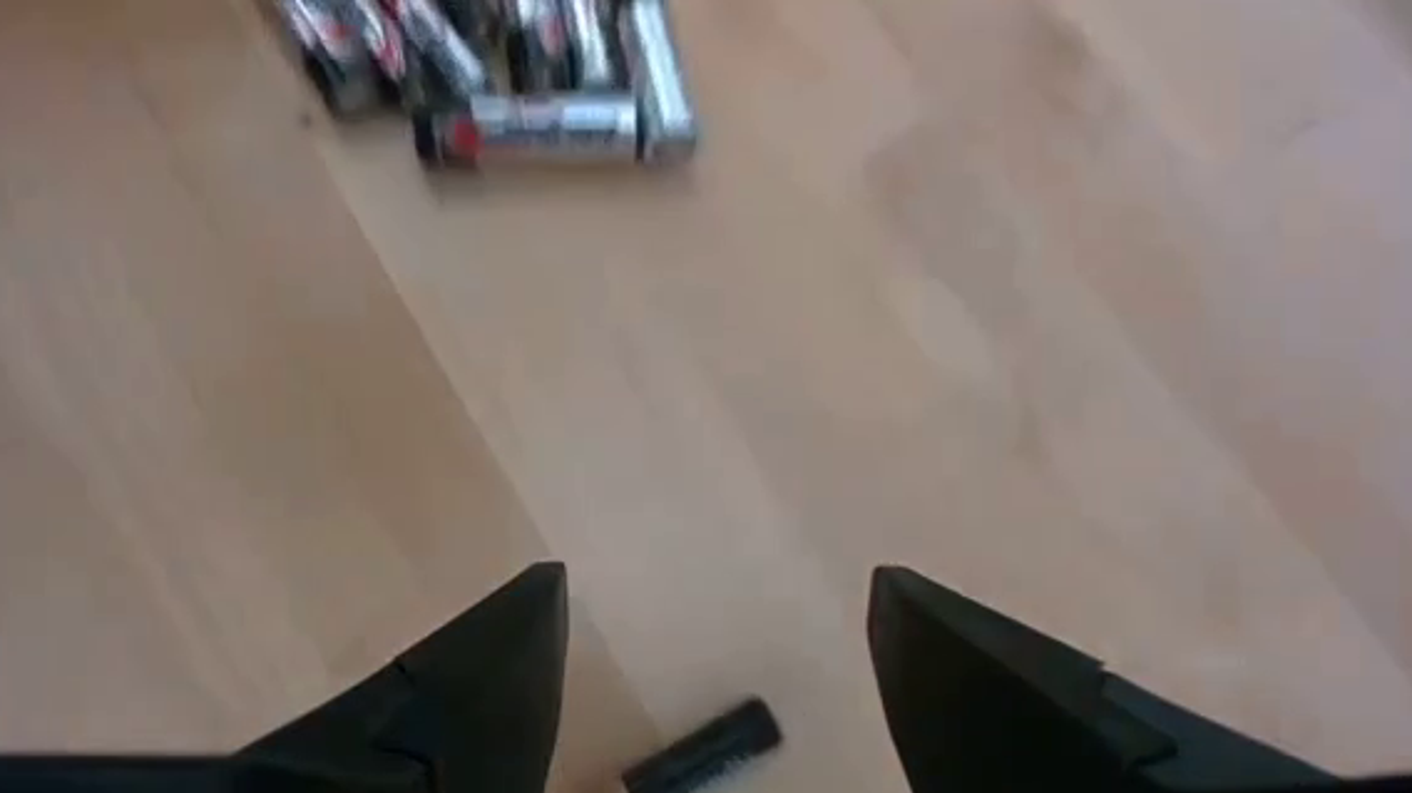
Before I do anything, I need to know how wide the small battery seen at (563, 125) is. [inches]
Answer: 0.5
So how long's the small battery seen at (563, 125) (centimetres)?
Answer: 4.7
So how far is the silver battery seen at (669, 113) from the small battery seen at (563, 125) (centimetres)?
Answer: 2.3
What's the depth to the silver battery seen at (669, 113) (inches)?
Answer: 6.8
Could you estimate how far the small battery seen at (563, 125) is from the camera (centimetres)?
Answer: 17.2
